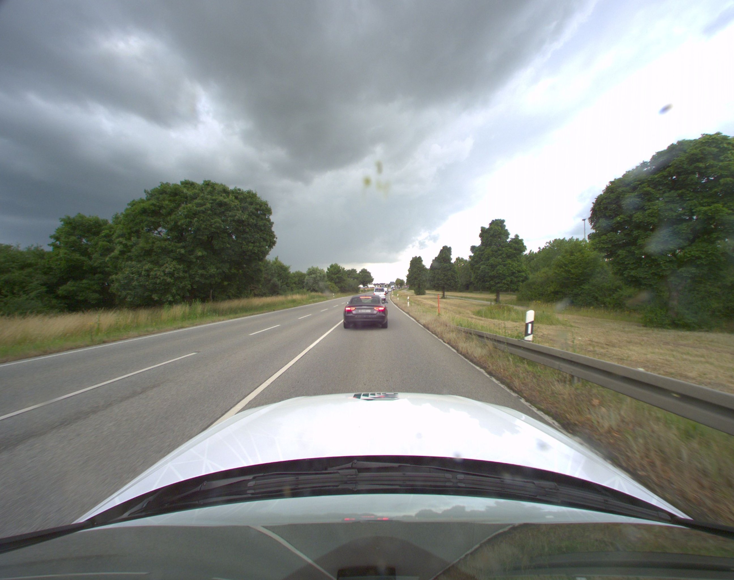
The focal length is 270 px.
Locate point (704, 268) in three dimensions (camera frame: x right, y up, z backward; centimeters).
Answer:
(1884, 108, -1555)

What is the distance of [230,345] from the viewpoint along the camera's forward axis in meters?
8.03

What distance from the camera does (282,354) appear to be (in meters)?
6.78

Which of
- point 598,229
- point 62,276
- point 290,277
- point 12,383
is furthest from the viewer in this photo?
point 290,277

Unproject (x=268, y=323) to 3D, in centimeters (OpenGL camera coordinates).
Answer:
(-521, -174, -1388)

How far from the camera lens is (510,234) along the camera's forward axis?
32.3 meters

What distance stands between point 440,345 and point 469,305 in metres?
29.8

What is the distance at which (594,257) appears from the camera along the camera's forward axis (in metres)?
32.2

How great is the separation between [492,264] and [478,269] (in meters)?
2.14

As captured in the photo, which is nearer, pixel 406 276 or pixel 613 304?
pixel 613 304

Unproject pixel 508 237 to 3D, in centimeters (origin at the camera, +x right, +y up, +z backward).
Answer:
(1614, 598, -3243)

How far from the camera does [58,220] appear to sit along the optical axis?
2364cm

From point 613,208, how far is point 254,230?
926 inches

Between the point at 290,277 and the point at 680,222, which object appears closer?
the point at 680,222

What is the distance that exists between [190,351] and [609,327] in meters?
21.0

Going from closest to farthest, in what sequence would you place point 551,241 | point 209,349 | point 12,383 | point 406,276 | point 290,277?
point 12,383
point 209,349
point 551,241
point 290,277
point 406,276

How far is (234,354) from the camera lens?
6830 mm

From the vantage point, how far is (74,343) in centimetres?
811

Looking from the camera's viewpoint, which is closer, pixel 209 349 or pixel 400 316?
pixel 209 349

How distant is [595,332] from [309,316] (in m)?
16.3

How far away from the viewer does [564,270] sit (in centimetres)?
3381

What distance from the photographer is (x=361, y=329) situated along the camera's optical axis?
1102 centimetres

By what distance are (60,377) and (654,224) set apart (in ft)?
74.4
